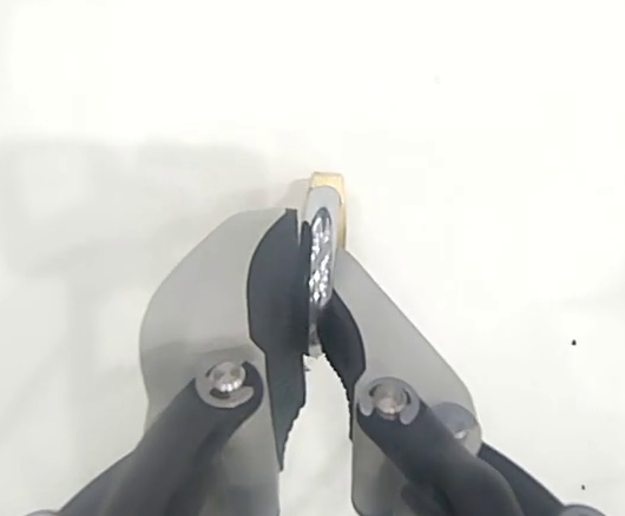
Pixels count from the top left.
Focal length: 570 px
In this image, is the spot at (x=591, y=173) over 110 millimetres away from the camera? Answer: yes
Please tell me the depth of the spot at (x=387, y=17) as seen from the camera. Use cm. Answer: about 17.0 centimetres
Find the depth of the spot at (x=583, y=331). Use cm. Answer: about 20.7 centimetres
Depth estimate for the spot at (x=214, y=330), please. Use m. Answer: about 0.098 metres
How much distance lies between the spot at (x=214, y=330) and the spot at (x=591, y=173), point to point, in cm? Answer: about 15.8 centimetres
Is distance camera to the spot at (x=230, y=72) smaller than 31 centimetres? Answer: yes
